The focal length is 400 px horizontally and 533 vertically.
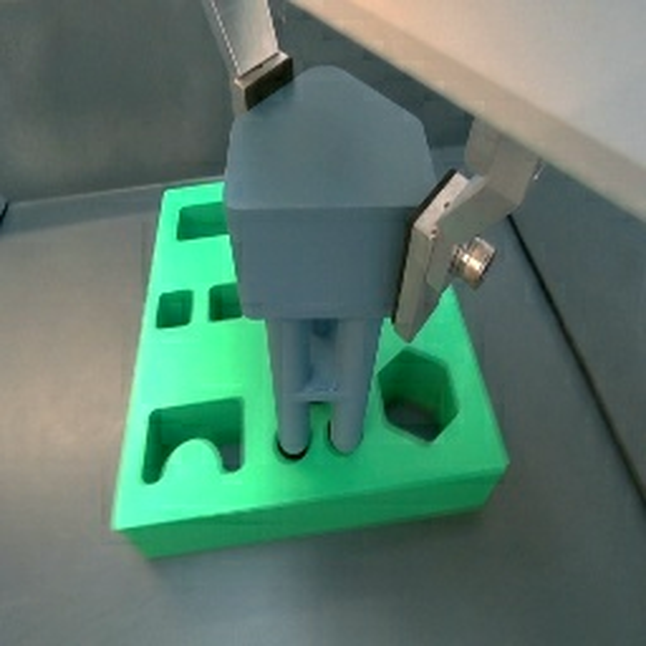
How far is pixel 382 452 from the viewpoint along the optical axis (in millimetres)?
233

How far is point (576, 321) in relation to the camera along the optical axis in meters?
0.315

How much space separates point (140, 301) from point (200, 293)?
9.9 centimetres

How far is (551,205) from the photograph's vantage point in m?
0.345

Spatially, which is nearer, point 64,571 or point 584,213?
point 64,571

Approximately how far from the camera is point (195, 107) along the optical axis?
0.405 meters

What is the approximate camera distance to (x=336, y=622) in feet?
0.771

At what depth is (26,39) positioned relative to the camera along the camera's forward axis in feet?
1.169

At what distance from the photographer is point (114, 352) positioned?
334 mm

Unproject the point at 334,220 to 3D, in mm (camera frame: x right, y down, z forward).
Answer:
(6, -24, 124)

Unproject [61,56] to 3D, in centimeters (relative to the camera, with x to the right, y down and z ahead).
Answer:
(-23.8, -18.7, 36.6)

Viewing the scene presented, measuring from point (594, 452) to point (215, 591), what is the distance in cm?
27.0

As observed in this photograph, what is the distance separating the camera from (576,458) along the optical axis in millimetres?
278

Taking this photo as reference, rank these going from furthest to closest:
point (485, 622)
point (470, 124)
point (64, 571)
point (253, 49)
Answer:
point (470, 124) → point (64, 571) → point (485, 622) → point (253, 49)

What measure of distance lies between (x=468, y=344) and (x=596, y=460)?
0.115m

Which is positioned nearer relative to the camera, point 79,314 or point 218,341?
point 218,341

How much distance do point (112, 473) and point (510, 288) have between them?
347mm
